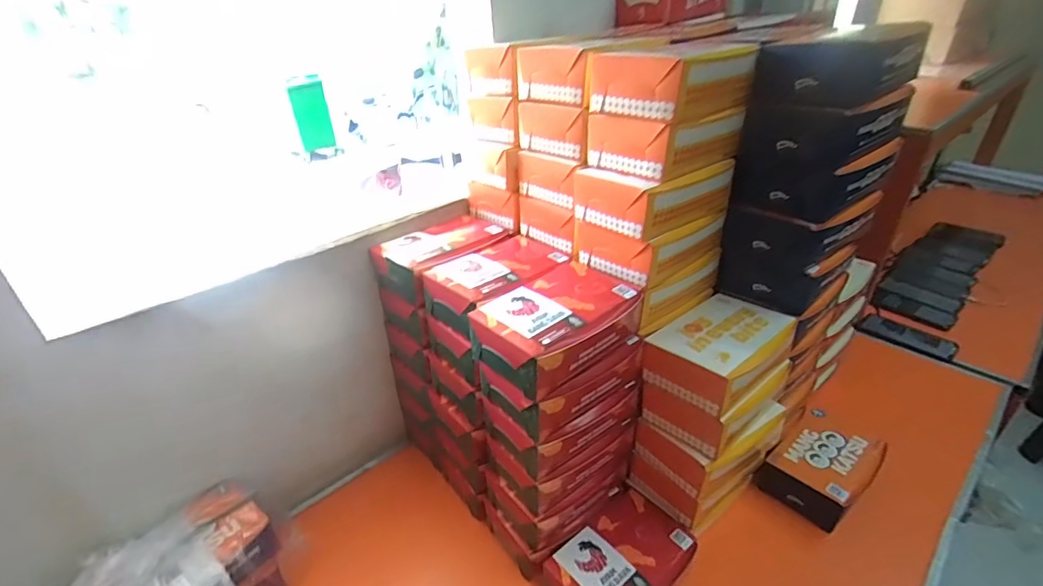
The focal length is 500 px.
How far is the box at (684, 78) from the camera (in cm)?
56.4
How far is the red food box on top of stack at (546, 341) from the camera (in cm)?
58.1
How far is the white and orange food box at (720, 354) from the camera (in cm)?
63.3
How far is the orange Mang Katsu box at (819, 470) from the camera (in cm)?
77.3
